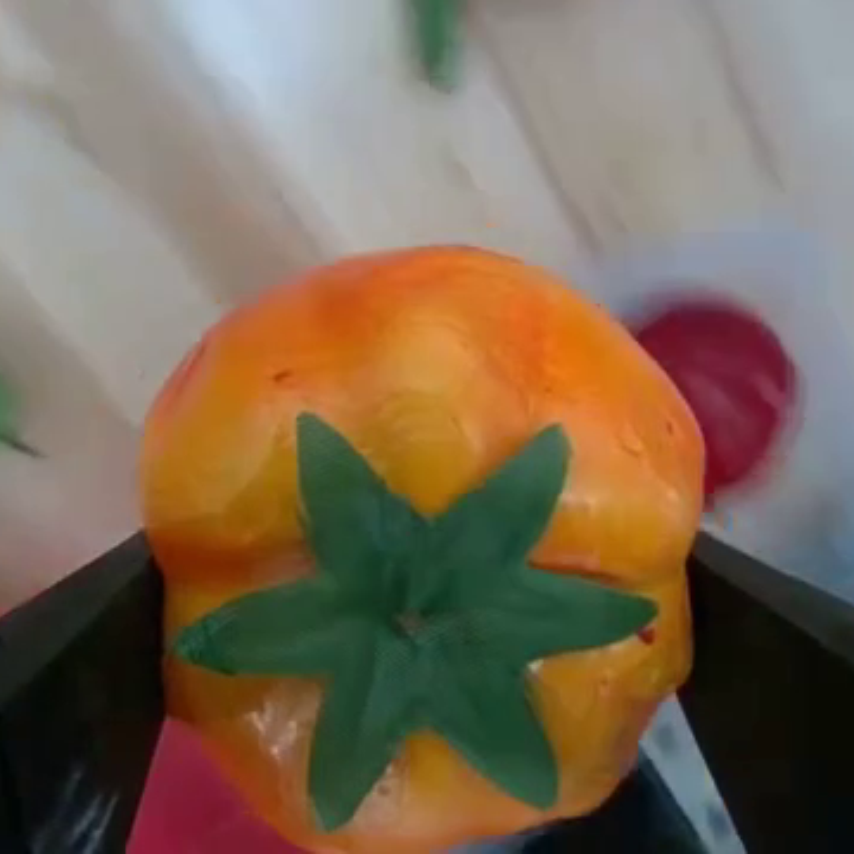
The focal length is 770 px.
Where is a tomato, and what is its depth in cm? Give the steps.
Pixel: (425, 357)
Endpoints: (166, 584), (698, 513)
Size in pixels = sqrt((698 - 166)^2 + (584 - 513)^2) = 537 px
True size ≈ 6.0 cm
Depth = focal length * true size / size in pixels = 770 * 6.0 / 537 = 8.6 cm
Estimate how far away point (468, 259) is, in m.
0.090
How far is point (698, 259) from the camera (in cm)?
27.0
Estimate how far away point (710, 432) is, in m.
0.212
